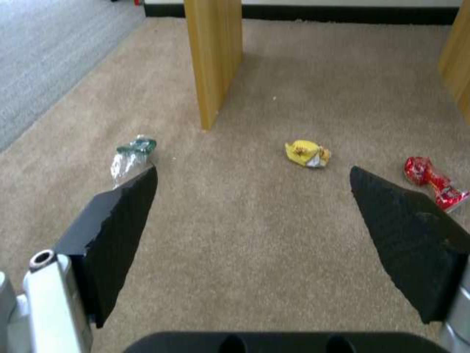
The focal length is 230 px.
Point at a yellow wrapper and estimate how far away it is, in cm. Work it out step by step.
Position in the image: (302, 152)
Endpoints: (285, 149), (329, 158)
Size in pixels = √((329 − 285)² + (158 − 149)²) = 45 px
Real size ≈ 10.0 cm
Depth = focal length × real size / size in pixels = 230 × 10.0 / 45 = 51.1 cm
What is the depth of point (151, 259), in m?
0.451
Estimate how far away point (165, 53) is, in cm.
95.5
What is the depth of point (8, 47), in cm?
113.2
